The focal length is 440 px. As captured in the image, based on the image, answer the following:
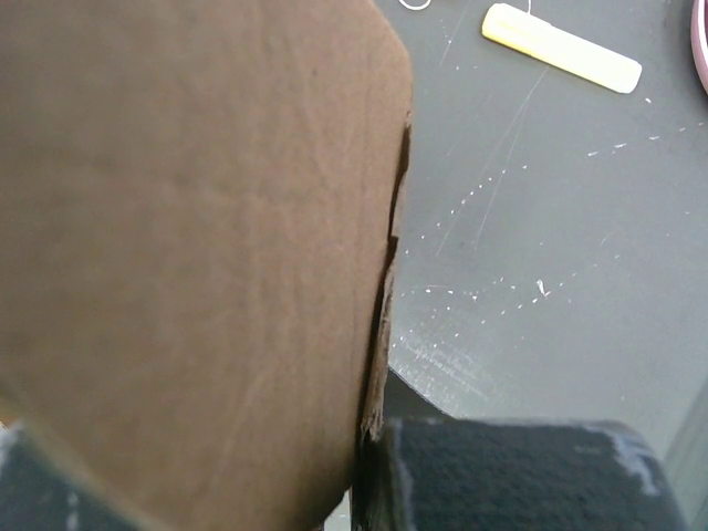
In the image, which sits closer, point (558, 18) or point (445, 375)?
point (445, 375)

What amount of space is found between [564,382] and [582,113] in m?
0.197

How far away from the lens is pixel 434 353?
0.301m

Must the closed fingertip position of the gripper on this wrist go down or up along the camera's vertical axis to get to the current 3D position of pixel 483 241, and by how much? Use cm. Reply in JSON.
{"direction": "up", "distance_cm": 4.0}

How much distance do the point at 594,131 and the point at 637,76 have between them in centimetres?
4.7

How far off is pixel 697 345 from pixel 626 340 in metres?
0.054

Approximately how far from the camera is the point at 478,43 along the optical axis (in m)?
0.317

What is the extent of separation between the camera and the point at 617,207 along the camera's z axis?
12.40 inches

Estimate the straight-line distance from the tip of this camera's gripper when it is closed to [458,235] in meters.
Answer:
0.182

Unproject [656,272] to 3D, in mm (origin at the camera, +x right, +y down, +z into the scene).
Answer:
(221, 3, 313)

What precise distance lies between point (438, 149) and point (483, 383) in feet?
0.552

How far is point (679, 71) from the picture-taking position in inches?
12.74

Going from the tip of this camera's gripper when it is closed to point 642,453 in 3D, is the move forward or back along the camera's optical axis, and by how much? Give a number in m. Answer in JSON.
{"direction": "back", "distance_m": 0.117}

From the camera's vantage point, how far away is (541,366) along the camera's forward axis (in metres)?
0.305

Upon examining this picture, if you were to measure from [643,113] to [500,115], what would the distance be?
110mm

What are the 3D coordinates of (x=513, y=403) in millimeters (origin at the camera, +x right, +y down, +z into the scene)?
(112, 94, 302)

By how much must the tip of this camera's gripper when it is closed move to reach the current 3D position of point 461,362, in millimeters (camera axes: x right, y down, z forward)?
(79, 45, 153)

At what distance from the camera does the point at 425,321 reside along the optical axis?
302 mm

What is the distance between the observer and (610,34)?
323 mm

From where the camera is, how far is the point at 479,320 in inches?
11.99

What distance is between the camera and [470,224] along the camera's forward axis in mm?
309

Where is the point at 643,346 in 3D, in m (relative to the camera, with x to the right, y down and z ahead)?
(0.209, 0.056, 0.309)

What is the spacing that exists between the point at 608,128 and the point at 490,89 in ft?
0.306
